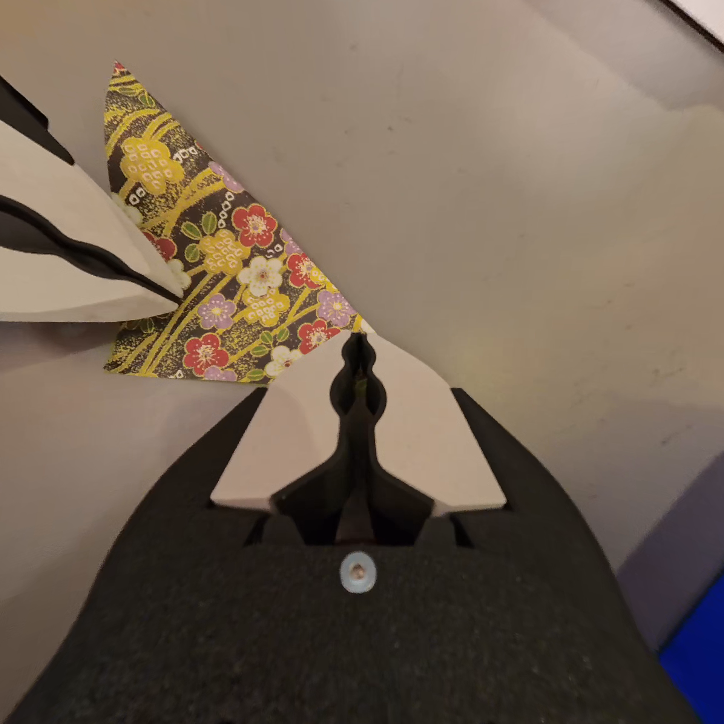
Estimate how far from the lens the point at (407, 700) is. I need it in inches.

The camera is 1.5 inches from the point at (407, 700).

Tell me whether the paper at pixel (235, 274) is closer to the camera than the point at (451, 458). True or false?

false

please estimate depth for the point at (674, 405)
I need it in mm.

Depth: 142 millimeters.

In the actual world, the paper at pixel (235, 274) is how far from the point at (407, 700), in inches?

6.2 inches or so.

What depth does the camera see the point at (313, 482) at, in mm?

Around 67 millimeters.

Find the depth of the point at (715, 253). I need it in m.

It's 0.154 meters away.

